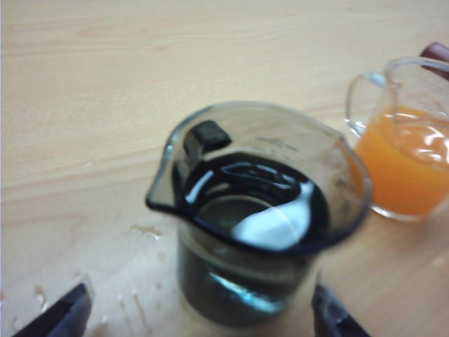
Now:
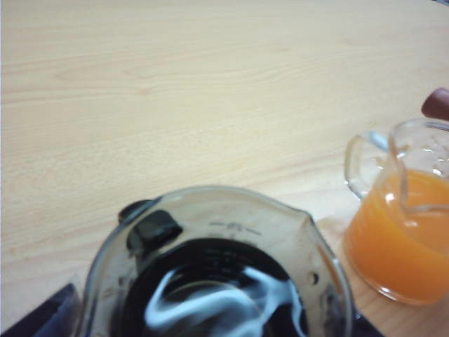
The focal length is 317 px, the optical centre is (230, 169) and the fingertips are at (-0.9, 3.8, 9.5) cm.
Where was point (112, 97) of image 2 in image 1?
[132, 52]
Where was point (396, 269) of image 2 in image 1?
[390, 186]
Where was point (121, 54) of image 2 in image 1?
[136, 15]
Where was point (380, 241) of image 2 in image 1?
[376, 162]
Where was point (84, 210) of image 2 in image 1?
[115, 142]
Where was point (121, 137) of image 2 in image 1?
[143, 85]
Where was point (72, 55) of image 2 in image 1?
[92, 15]
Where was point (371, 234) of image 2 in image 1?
[369, 158]
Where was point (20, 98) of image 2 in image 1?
[48, 51]
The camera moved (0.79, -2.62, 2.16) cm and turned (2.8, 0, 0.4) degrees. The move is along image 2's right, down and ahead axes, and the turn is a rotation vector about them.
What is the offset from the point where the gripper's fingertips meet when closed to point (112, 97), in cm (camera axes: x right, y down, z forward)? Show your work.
In image 1: (132, 52)
Lens distortion: small
With the camera's turn undone = (132, 52) rotated by (-2.8, 0, -0.4) degrees = (133, 70)
Parallax in y = 70 - 97 = -27 px
Pixels from centre = 70 - 169 = -99 px
Depth = (focal length * move down - pixels from centre * move ahead) / parallax = (317 * (-2.62) - (-99) * 2.16) / (-27) = (-830.54 - (-213.84)) / (-27) = -616.7 / (-27) = 22.8 cm
Right of the camera ~ -8.4 cm
Down from the camera ~ -5.1 cm
Offset = (right, down, depth) - fingertips = (-8.4, -5.1, 22.8) - (-0.9, 3.8, 9.5) = (-7.5, -8.9, 13.3) cm
Would closing now pinch that exact spot? no
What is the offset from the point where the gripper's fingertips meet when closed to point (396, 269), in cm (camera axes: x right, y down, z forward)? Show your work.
In image 1: (390, 186)
Lens distortion: small
With the camera's turn undone = (390, 186) rotated by (-2.8, 0, -0.4) degrees = (391, 200)
Parallax in y = 200 - 269 = -69 px
Pixels from centre = 200 - 169 = 31 px
Depth = (focal length * move down - pixels from centre * move ahead) / parallax = (317 * (-2.62) - 31 * 2.16) / (-69) = (-830.54 - 66.96) / (-69) = -897.5 / (-69) = 13.0 cm
Right of the camera = (x - centre x) * depth / focal length = (396 - 230) * 13.0 / 317 = 6.8 cm
Down from the camera = (y - centre y) * depth / focal length = (269 - 169) * 13.0 / 317 = 4.1 cm
Offset = (right, down, depth) - fingertips = (6.8, 4.1, 13.0) - (-0.9, 3.8, 9.5) = (7.7, 0.3, 3.5) cm
Would closing now pinch that exact spot? no
